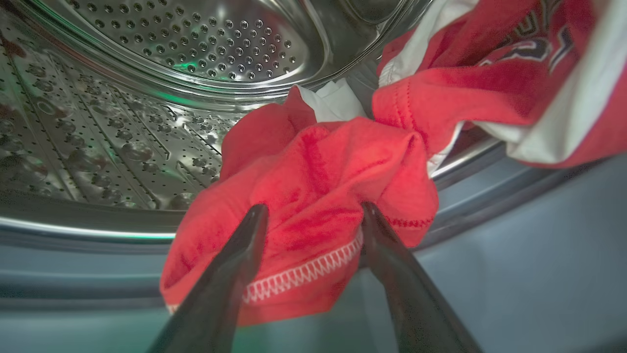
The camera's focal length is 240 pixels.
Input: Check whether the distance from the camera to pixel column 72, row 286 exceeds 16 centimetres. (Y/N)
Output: N
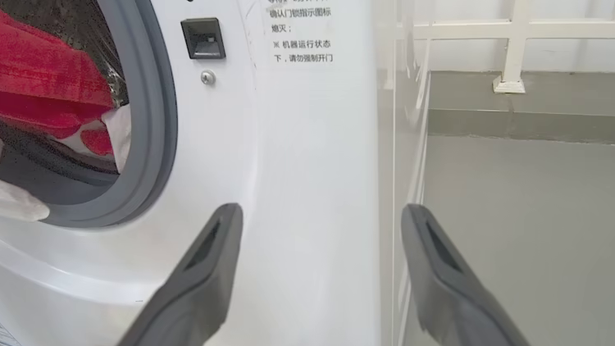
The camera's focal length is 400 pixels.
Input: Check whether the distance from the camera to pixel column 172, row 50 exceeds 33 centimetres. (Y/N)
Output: N
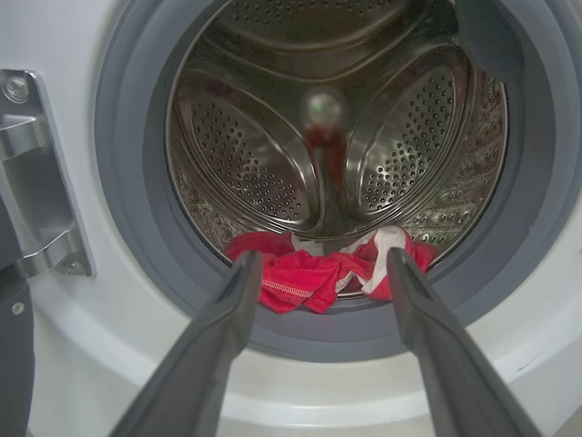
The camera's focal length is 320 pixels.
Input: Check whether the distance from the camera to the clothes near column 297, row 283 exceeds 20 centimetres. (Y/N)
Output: Y
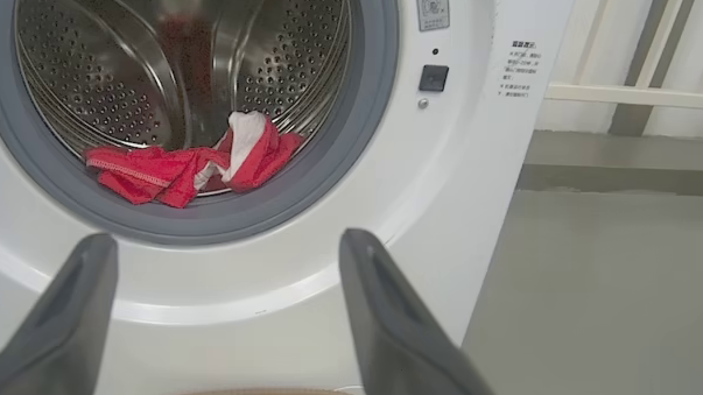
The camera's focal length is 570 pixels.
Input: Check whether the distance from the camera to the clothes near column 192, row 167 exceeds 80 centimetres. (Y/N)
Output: N
